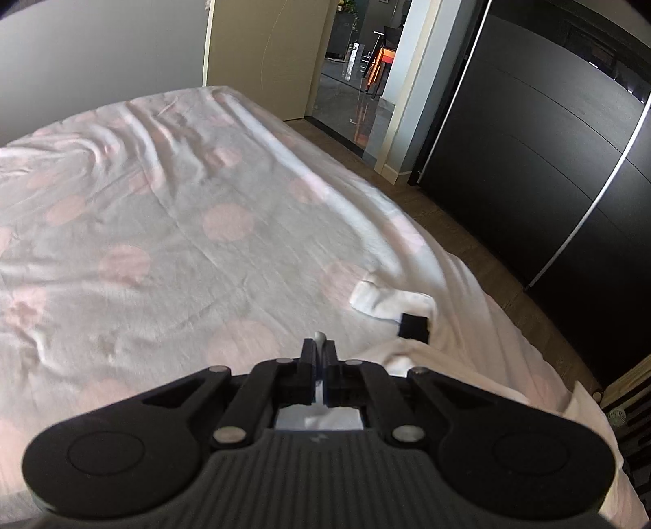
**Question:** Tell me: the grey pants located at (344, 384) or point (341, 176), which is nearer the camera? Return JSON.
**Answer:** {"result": null}

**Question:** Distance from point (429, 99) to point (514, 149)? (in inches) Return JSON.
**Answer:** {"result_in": 18.5}

